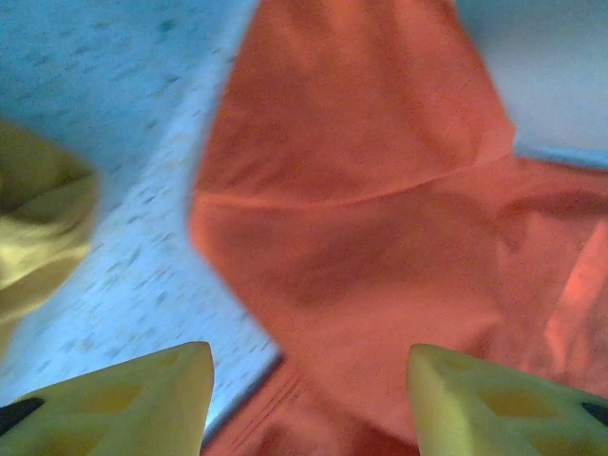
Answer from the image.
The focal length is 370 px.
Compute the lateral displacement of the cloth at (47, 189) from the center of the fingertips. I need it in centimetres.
Left: 7.5 cm.

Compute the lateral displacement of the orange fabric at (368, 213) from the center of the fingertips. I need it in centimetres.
Right: 2.8 cm.

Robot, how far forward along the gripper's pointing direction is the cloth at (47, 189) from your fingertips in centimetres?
2.9 cm.

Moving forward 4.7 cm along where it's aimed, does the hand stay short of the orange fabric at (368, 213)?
Yes.

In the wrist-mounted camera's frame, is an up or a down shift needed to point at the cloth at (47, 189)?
Up.

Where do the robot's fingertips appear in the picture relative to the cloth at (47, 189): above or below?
Below.

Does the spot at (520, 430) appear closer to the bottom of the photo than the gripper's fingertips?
Yes.

